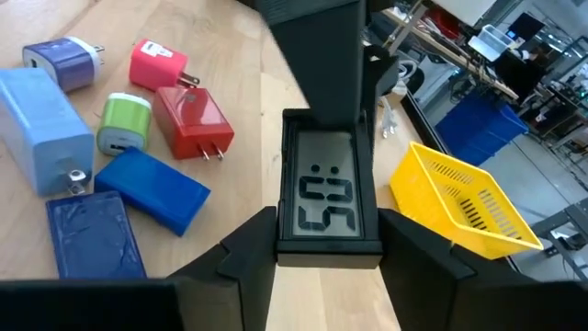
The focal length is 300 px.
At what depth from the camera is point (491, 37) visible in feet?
7.477

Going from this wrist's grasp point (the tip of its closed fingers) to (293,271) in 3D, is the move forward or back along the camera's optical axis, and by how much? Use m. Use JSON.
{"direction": "forward", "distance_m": 0.109}

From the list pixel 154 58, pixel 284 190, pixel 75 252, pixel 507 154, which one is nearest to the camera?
pixel 284 190

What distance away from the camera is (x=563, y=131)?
4.155 meters

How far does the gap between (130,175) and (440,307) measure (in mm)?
184

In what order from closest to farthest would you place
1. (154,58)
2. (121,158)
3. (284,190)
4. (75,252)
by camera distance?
(284,190) < (75,252) < (121,158) < (154,58)

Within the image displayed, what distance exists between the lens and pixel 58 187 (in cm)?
16.7

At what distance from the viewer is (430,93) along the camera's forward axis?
3.296 m

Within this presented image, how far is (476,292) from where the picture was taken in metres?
0.053

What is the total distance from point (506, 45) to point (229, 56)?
2.706 meters

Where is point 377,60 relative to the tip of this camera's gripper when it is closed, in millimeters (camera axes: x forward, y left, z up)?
(63, -37, 80)

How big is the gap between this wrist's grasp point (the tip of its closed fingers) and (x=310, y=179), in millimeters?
15

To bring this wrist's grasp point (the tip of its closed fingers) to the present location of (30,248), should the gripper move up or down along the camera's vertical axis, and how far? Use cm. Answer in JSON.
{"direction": "down", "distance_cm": 2.3}

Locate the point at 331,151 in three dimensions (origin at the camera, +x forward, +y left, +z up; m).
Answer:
(0.117, -0.014, 0.006)

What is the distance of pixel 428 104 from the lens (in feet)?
10.102

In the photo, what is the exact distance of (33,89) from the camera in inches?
6.28

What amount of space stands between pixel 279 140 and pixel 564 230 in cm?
289.7

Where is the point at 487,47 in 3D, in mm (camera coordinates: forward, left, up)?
(2331, -1522, 945)

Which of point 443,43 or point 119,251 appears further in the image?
point 443,43

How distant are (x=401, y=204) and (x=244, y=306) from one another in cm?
29.8

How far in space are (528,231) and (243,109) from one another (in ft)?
1.129

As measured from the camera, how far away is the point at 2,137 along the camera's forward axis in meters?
0.176

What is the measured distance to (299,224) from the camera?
0.100m

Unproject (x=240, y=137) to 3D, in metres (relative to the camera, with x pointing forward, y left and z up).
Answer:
(0.285, 0.053, 0.028)

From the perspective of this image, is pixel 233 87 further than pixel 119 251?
Yes

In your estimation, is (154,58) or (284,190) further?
(154,58)

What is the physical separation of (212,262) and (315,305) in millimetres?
167
